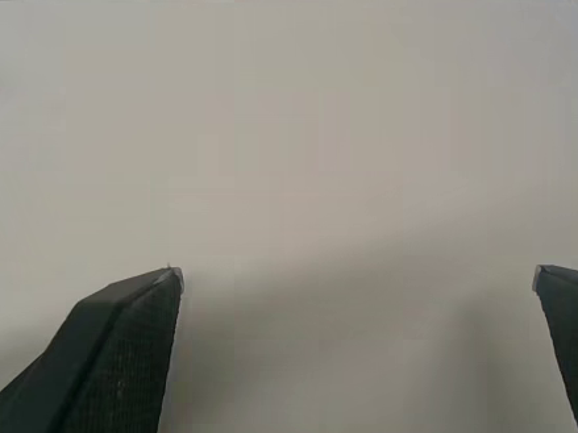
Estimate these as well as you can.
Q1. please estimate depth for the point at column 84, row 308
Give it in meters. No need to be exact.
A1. 0.08

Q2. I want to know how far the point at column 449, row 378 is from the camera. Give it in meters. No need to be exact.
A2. 0.12

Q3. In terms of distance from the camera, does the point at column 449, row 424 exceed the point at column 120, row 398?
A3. Yes

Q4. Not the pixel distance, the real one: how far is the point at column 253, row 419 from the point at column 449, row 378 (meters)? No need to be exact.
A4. 0.05

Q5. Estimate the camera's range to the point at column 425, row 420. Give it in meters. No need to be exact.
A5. 0.11

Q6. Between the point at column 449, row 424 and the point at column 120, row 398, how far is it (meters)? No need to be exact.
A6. 0.07

